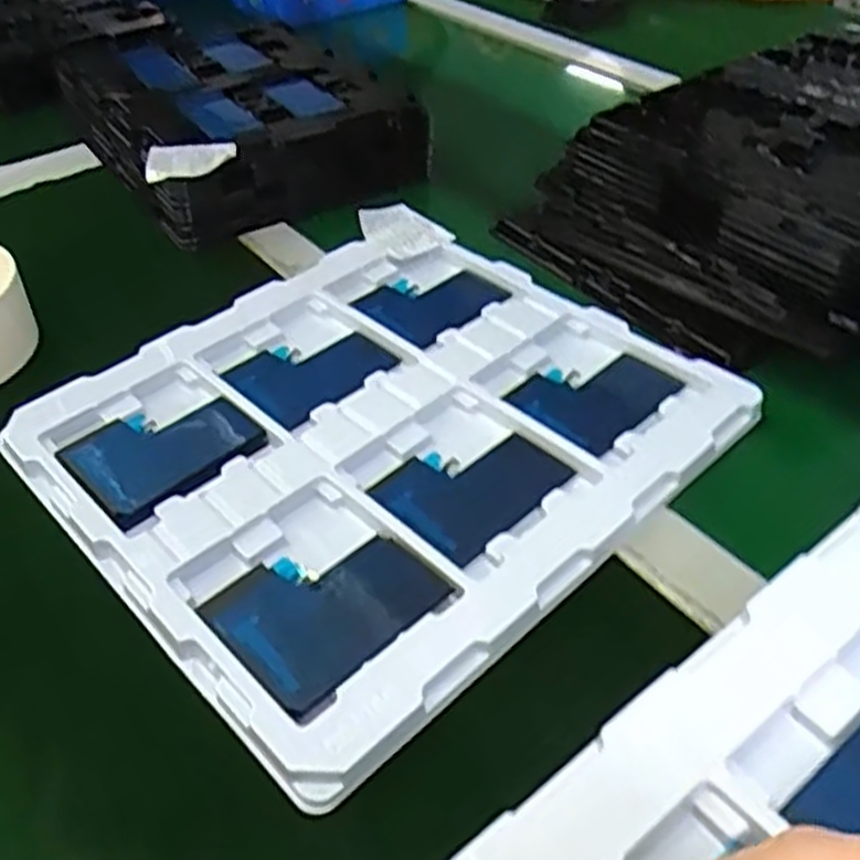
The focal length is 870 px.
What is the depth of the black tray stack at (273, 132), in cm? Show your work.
Edge pixels: (116, 177), (409, 92)
Real span ~ 26.1 cm
Span in the image = sqrt((409 - 116)**2 + (177 - 92)**2) = 305 px
Distance from the camera = focal length * real span / span in the image = 870 * 26.1 / 305 = 74.4 cm
